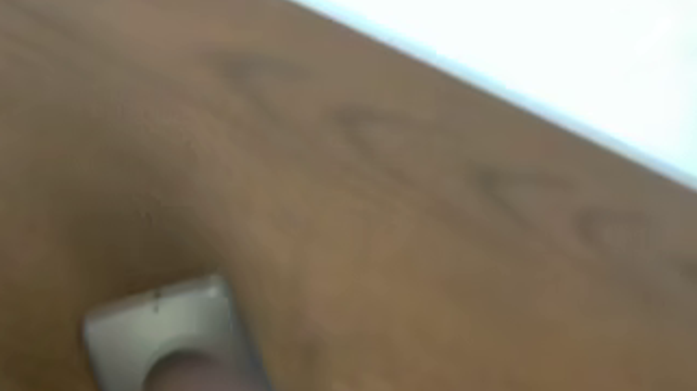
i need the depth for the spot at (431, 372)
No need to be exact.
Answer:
0.41 m
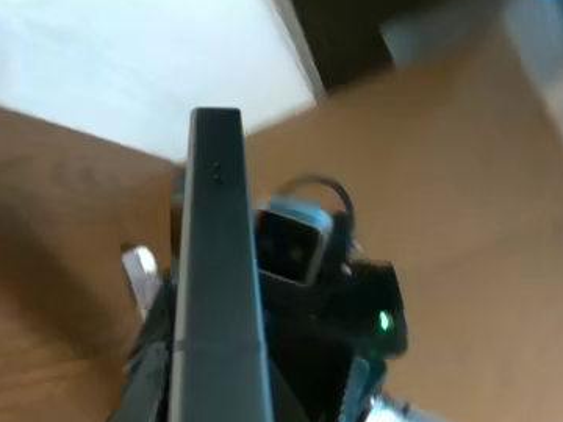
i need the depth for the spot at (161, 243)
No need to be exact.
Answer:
0.96 m
